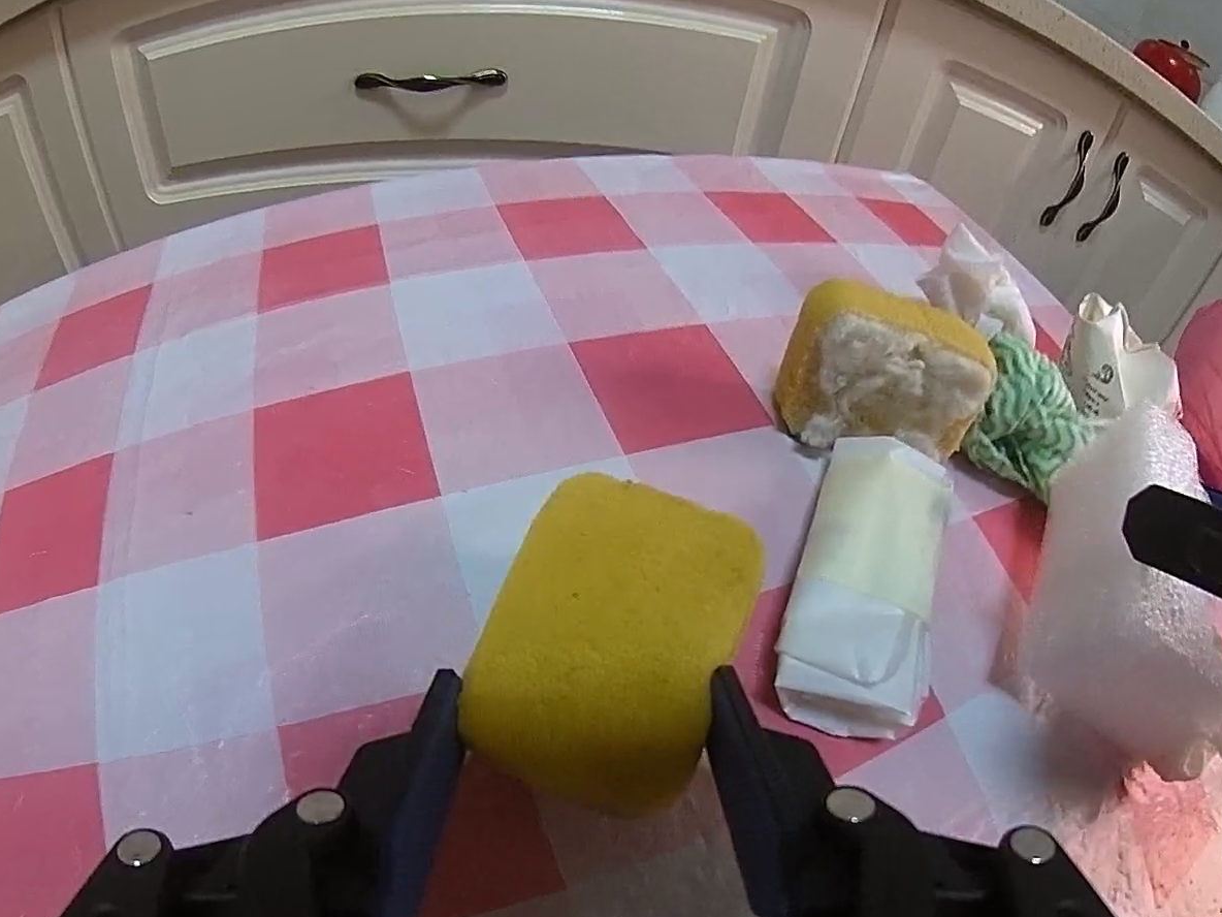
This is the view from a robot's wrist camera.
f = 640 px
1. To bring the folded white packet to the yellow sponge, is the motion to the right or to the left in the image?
Left
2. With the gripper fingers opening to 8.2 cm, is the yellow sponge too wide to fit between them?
No
